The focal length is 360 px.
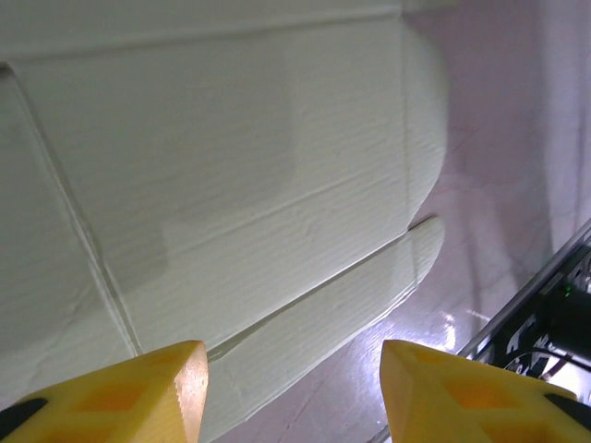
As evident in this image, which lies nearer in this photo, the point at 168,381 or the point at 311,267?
the point at 168,381

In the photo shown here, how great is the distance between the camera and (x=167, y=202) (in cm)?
11.3

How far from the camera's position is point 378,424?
0.223m

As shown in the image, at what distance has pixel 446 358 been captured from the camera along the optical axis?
77 millimetres

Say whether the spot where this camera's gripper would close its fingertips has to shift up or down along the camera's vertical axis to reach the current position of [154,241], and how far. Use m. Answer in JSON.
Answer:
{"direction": "up", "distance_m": 0.029}

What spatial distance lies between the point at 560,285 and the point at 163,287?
395 millimetres

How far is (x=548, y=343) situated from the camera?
13.84 inches

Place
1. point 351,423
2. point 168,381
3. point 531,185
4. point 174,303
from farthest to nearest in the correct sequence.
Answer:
1. point 531,185
2. point 351,423
3. point 174,303
4. point 168,381

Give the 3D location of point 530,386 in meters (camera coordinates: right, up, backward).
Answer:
(0.044, -0.030, -0.066)

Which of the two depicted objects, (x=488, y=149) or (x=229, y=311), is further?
(x=488, y=149)

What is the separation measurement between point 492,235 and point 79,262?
0.258 meters

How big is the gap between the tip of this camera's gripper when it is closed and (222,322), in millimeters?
51

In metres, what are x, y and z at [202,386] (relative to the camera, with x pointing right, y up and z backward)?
(-0.022, -0.040, -0.089)

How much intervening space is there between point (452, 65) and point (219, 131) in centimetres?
13.6

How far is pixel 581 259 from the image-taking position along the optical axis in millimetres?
384

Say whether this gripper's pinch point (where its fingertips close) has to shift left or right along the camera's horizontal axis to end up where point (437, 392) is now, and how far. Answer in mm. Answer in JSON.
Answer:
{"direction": "right", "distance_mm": 25}

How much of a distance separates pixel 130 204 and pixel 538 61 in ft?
0.898

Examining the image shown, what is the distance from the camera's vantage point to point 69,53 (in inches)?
3.54

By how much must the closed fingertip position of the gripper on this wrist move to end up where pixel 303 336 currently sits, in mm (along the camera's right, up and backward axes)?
(5, -16, -71)

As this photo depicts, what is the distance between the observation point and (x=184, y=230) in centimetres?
11.9

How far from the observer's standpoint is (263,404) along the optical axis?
0.159 metres

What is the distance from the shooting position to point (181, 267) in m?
0.121

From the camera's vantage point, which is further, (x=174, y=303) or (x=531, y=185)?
(x=531, y=185)

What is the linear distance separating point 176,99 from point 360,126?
0.263 feet

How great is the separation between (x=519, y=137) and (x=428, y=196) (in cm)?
10.8

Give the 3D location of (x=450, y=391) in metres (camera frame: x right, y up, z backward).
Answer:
(0.030, -0.032, -0.068)

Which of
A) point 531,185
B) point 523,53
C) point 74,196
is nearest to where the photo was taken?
point 74,196
